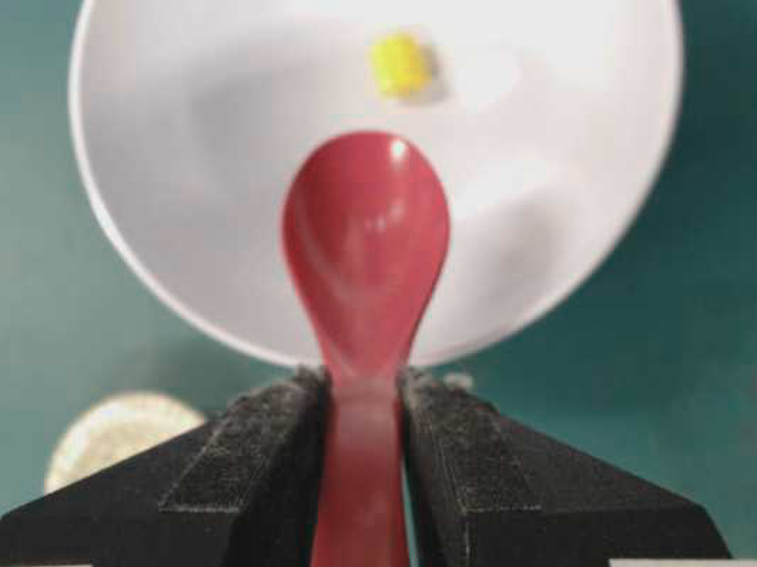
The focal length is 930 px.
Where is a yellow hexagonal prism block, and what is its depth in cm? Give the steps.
Position in the image: (398, 64)
Edges: (393, 33), (406, 95)
Size in the image = sqrt((406 - 393)^2 + (95 - 33)^2) = 63 px
Physical size ≈ 1.8 cm
Depth = focal length * physical size / size in the image = 930 * 1.8 / 63 = 26.6 cm
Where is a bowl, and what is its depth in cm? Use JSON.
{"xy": [187, 86], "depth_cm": 26.5}
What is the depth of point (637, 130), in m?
0.220
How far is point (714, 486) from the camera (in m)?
0.269
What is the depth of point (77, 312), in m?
0.310
